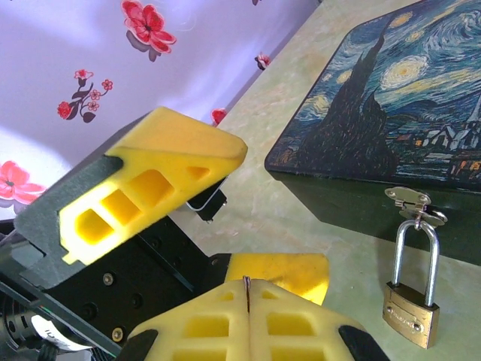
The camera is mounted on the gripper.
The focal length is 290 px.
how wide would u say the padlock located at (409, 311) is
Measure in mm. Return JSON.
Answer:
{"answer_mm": 27}
